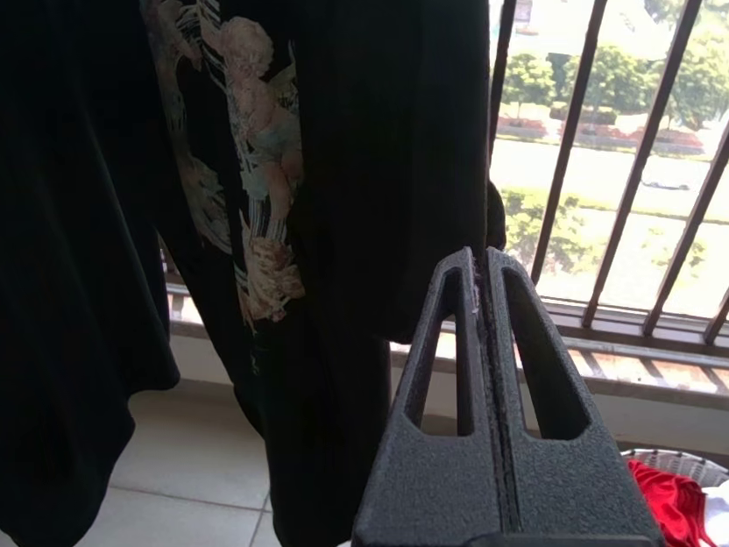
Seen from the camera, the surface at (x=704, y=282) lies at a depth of 42.1 in.
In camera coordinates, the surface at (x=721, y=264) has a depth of 40.6 in.
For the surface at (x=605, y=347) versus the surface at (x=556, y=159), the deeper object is the surface at (x=605, y=347).
